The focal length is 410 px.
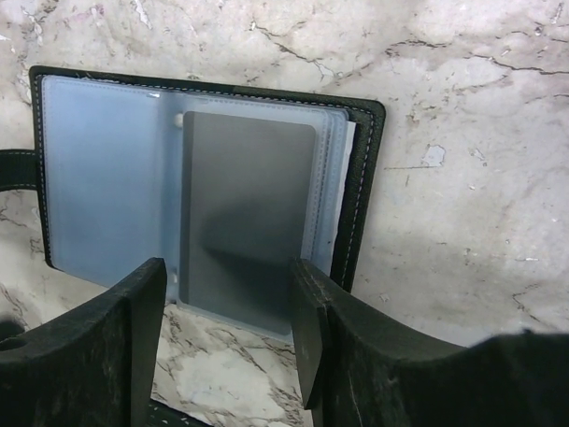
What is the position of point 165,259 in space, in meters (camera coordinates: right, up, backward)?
(-0.054, -0.021, -0.178)

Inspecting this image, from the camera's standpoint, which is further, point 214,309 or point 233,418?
point 233,418

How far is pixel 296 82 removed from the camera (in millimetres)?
153

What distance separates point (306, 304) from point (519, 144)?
9.0 centimetres

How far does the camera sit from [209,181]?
0.16 m

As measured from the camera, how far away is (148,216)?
6.83 inches

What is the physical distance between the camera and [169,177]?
16.6cm

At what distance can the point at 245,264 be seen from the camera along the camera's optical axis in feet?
0.54

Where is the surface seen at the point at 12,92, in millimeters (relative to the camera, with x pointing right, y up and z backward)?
(-136, 60, -189)

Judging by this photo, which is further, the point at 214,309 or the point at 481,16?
the point at 214,309

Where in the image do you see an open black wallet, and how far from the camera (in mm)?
[99, 177], 174 mm

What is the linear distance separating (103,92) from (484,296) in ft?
0.56

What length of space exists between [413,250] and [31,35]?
7.63 inches

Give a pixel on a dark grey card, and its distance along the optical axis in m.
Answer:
(248, 205), 0.158 m

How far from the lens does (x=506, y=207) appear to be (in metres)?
0.15

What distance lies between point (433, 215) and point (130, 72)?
0.14 m

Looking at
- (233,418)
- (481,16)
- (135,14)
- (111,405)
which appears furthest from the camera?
(233,418)

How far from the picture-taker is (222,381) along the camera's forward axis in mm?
203

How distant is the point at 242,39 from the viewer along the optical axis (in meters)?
0.15
